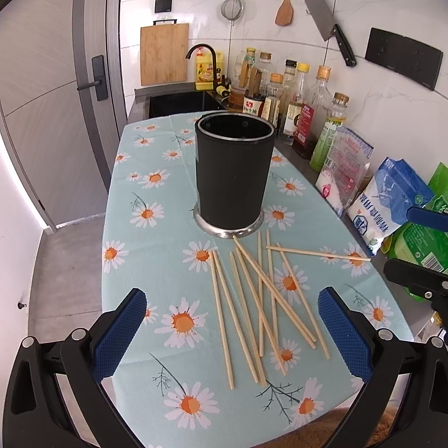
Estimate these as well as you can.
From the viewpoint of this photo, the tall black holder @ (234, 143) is two hundred twenty-three millimetres away.
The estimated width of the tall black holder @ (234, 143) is ninety-seven millimetres.
